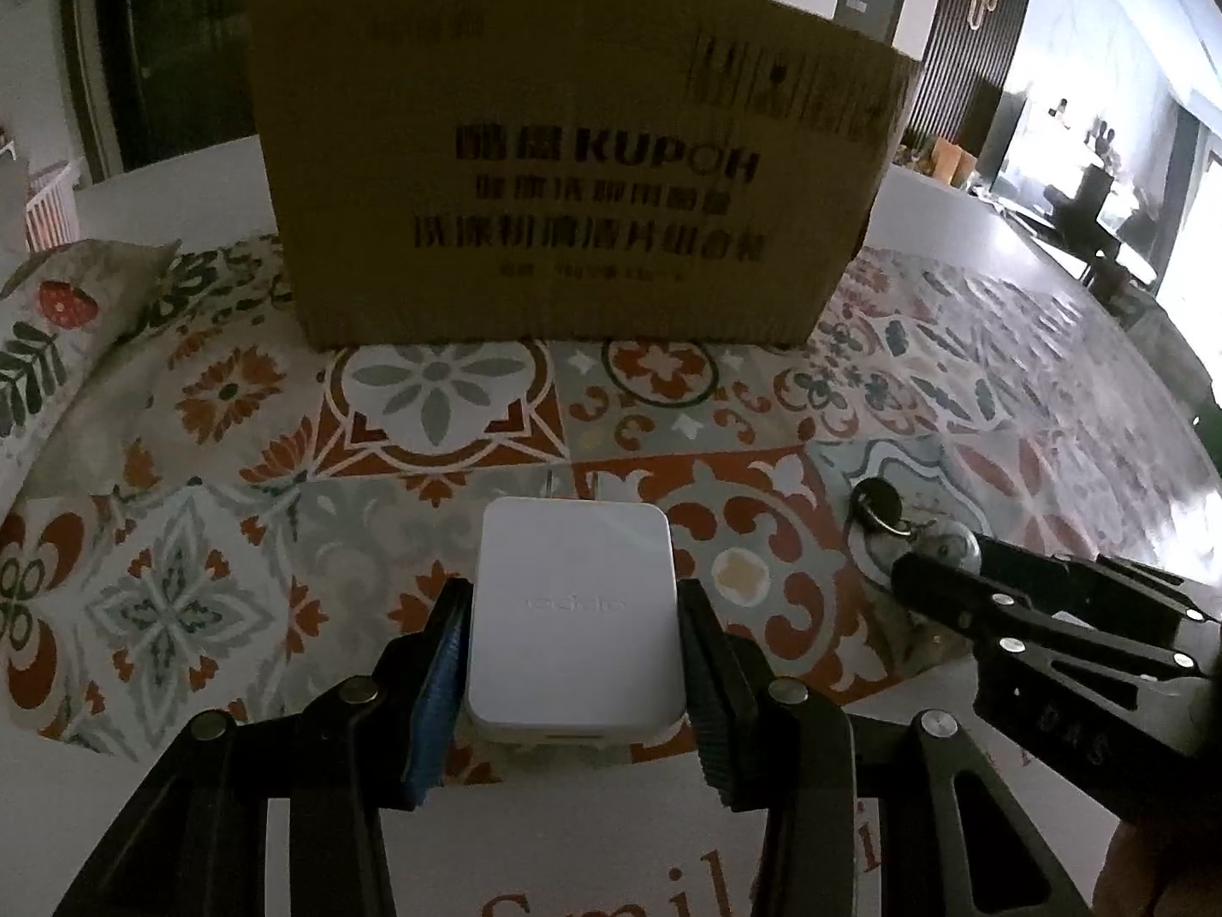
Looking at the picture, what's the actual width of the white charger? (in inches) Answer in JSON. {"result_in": 1.7}
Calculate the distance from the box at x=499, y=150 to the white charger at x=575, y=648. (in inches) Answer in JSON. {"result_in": 5.7}
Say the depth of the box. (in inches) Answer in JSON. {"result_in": 5.7}
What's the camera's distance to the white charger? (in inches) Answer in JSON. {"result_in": 3.9}
